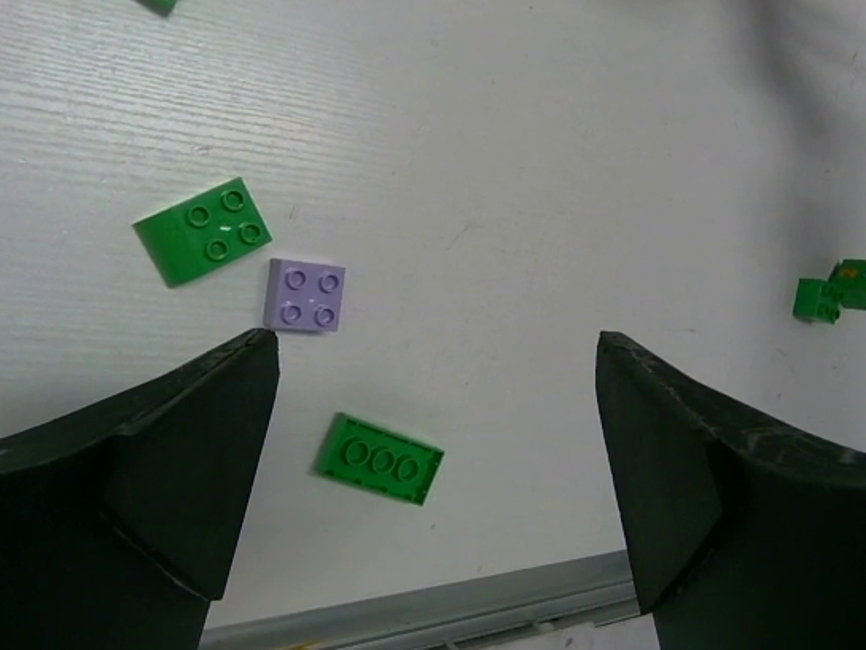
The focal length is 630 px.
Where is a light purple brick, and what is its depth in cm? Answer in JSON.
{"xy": [303, 290], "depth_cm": 29.0}
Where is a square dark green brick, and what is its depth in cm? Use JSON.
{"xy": [207, 231], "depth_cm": 26.8}
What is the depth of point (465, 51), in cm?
34.7
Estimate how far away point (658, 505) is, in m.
0.102
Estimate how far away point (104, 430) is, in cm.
8.4
